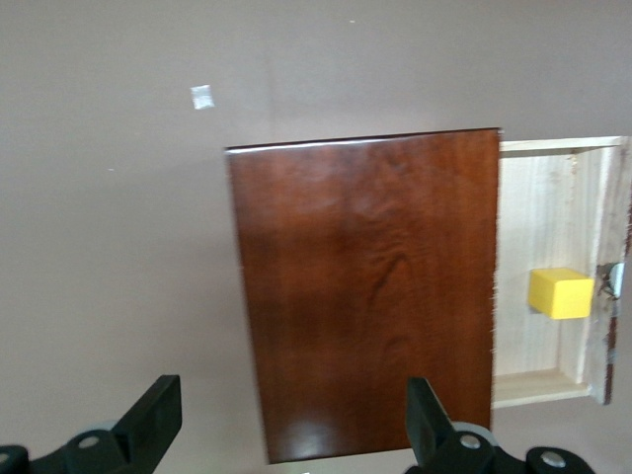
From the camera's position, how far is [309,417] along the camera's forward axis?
410 millimetres

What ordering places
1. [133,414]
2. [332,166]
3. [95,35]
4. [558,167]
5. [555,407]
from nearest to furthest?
[133,414] → [332,166] → [558,167] → [95,35] → [555,407]

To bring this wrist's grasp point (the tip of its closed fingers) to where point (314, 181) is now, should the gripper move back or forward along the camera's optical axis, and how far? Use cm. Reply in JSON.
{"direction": "forward", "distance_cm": 18.8}

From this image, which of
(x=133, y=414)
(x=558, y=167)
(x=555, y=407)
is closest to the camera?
(x=133, y=414)

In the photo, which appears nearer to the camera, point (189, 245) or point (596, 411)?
point (189, 245)

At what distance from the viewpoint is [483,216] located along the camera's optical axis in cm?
37.0

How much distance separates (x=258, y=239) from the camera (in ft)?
1.19

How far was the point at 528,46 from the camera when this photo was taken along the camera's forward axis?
0.54 meters

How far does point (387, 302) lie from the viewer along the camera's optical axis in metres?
0.39

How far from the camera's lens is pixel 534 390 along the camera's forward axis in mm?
496

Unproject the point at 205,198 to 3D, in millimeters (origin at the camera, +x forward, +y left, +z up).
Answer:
(555, 164, 61)

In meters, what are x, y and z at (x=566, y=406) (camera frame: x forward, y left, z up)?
(0.684, -0.446, -0.298)

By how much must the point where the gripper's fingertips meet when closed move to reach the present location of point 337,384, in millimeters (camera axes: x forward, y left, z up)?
(239, -29, -89)

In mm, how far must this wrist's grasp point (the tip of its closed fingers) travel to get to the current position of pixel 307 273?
211

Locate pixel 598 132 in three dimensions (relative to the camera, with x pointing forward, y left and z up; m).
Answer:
(0.571, -0.421, 0.163)

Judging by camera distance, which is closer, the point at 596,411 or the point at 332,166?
the point at 332,166

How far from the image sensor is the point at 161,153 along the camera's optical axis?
536mm

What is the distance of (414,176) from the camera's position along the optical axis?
14.06 inches

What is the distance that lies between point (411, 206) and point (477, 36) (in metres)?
0.33

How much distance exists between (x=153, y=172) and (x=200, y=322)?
23.7cm

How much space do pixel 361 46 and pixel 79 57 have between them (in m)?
0.38

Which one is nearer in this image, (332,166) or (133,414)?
(133,414)

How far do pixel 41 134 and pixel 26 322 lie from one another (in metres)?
0.28

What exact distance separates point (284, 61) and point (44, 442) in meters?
0.71

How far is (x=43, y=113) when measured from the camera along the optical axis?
0.51 meters

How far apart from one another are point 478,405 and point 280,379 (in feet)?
0.72

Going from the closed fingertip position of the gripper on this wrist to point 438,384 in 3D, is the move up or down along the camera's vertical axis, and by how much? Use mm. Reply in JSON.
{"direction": "down", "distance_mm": 92}
